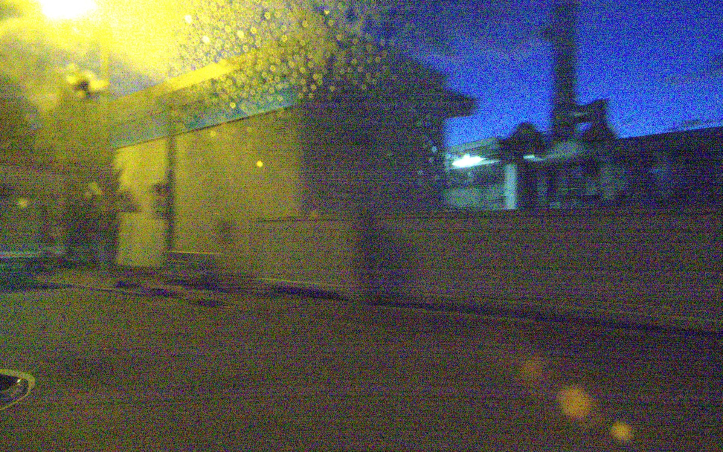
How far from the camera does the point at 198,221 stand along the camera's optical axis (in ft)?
50.2

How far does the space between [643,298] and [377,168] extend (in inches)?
354

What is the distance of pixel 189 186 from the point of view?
51.3ft

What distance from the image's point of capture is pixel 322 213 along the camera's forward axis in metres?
11.9

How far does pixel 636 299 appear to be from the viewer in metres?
6.23

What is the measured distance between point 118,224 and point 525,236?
19334mm

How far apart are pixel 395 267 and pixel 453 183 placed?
3007cm

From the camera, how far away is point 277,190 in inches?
513

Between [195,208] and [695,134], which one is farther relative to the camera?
[695,134]

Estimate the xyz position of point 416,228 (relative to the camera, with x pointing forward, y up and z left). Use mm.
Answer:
(8278, 98, -1226)

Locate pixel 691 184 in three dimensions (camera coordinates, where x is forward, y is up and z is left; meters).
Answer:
(19.09, 2.42, -17.03)

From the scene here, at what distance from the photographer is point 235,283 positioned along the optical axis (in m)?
11.7

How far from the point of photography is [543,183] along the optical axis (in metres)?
24.5

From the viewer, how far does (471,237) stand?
7.67 meters

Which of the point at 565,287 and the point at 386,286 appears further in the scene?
the point at 386,286

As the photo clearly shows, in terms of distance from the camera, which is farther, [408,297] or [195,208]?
[195,208]

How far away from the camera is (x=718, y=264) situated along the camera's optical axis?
5.71 meters

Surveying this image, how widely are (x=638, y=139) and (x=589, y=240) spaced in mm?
17434

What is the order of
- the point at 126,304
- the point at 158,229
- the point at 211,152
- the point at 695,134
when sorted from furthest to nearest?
1. the point at 695,134
2. the point at 158,229
3. the point at 211,152
4. the point at 126,304

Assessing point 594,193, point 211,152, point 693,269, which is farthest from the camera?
point 594,193

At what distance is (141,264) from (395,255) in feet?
47.4

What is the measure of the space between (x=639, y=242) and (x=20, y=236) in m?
15.9

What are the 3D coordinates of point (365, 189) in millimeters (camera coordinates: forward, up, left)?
(13010, 1473, -133)
